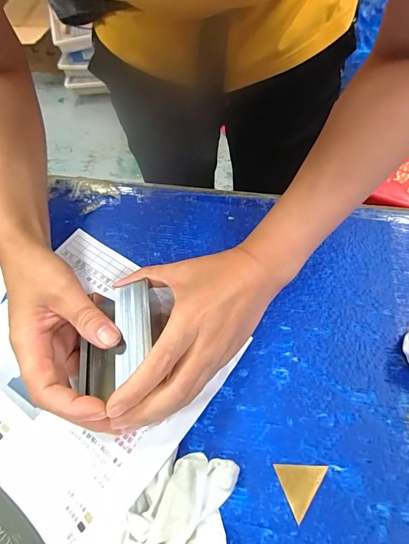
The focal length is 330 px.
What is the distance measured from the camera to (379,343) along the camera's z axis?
27.7 cm

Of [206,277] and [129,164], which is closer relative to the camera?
[206,277]

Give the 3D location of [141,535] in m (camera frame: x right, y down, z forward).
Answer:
(-0.040, 0.168, 0.212)

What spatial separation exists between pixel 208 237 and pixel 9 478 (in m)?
0.257

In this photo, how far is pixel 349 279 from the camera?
12.06 inches

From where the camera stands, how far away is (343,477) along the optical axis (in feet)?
0.766

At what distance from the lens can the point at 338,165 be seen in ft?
0.807

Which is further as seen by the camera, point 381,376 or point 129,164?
point 129,164

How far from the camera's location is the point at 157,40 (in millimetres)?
356

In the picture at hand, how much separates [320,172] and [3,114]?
28.0cm

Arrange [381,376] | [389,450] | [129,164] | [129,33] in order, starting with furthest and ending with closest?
[129,164]
[129,33]
[381,376]
[389,450]

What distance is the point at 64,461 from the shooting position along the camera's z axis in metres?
0.249

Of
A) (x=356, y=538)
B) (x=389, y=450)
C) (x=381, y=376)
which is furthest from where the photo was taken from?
(x=381, y=376)

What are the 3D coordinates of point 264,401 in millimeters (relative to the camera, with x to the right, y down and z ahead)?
(47, 102, 262)

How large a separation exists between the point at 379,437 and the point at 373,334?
0.079 meters

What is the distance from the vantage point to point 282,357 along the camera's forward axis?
10.93 inches

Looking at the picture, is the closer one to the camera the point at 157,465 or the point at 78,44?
the point at 157,465

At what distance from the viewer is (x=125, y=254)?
0.332 meters

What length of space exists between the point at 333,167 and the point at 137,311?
181 mm

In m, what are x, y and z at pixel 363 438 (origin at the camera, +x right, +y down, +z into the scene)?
(0.117, 0.122, 0.245)

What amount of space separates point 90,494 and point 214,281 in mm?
173

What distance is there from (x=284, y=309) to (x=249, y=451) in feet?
0.389

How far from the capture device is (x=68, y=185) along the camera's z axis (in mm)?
387
